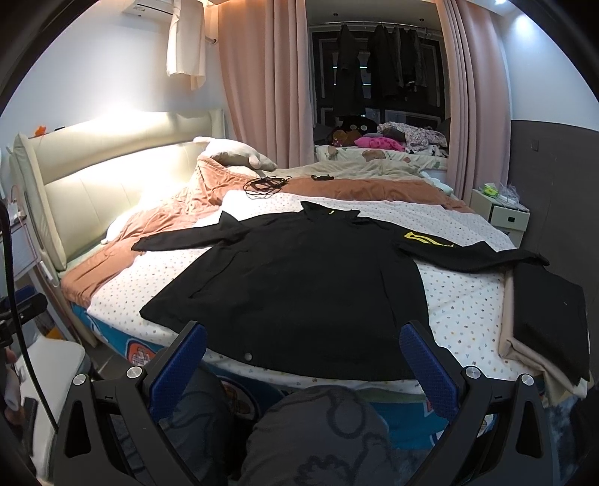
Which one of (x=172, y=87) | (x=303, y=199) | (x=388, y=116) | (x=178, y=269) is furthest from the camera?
(x=388, y=116)

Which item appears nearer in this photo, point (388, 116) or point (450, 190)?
point (450, 190)

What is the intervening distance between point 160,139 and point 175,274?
120.0cm

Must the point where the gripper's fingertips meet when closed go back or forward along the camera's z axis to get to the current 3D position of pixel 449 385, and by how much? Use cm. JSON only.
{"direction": "back", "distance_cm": 7.1}

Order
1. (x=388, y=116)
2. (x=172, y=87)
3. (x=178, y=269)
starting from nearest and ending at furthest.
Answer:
(x=178, y=269) → (x=172, y=87) → (x=388, y=116)

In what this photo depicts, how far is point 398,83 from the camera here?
1503 mm

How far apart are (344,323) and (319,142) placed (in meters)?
2.101

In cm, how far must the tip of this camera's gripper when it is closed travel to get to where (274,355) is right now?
23.8

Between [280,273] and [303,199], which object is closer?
[280,273]

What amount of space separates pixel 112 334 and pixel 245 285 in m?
0.445

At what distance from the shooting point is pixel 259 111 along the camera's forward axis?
64.00 inches

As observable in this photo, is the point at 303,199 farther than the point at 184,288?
Yes

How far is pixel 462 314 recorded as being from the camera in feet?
1.208

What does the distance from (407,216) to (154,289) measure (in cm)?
89.7

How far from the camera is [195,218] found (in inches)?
36.86

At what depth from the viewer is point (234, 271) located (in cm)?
53.6

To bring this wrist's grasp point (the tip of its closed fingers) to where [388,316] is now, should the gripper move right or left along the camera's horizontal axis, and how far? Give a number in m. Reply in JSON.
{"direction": "right", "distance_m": 0.147}

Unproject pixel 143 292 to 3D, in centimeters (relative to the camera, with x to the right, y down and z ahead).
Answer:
(-39.4, 8.8, 47.1)

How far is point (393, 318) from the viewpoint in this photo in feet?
1.190

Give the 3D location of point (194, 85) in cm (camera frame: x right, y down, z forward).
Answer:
(-89.9, -143.5, 136.0)

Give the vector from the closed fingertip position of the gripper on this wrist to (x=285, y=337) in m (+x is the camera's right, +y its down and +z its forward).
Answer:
(-0.028, 0.092, 0.224)

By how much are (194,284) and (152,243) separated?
0.404 metres

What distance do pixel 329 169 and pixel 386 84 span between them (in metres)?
1.167

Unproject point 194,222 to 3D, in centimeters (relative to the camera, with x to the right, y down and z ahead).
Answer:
(-47.3, -15.2, 92.6)

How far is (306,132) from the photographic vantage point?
165.5cm

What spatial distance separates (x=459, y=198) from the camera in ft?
4.976

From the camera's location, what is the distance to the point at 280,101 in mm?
1533
